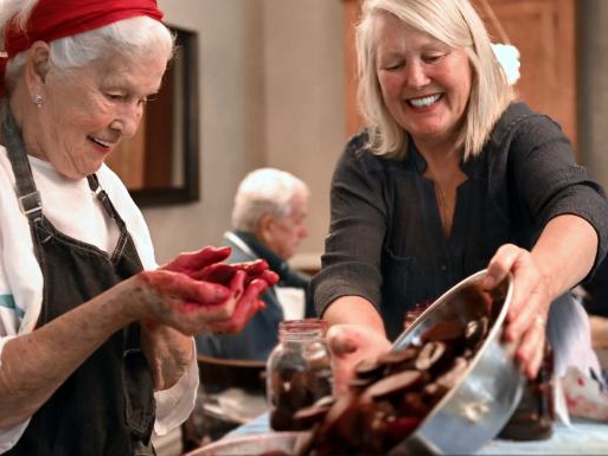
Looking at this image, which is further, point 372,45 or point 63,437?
point 372,45

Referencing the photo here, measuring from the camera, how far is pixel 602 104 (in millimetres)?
5061

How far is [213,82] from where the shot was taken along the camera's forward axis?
17.5 feet

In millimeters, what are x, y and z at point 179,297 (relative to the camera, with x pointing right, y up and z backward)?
(-178, -100, -1472)

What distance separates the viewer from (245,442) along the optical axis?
4.08 feet

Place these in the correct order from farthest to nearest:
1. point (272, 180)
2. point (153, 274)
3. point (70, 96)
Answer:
point (272, 180), point (70, 96), point (153, 274)

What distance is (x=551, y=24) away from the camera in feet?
16.1

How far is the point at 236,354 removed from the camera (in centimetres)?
375

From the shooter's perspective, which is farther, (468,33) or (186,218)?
(186,218)

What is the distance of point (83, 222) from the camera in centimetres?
182

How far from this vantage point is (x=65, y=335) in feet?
5.11

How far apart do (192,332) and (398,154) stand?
798 millimetres

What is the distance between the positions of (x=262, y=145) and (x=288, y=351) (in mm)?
4471

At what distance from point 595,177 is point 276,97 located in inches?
70.5

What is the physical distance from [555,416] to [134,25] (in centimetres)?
94

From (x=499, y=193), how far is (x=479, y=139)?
4.5 inches

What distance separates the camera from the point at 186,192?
509cm

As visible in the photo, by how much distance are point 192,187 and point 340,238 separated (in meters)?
3.13

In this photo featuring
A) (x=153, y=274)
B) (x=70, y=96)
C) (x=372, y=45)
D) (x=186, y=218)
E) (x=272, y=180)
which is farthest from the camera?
(x=186, y=218)

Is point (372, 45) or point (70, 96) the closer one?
point (70, 96)

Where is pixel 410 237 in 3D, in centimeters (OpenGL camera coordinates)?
(22, -2, -211)

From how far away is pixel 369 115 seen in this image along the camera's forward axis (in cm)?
218

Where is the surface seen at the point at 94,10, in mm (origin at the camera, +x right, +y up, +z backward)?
(-354, 368, -1738)
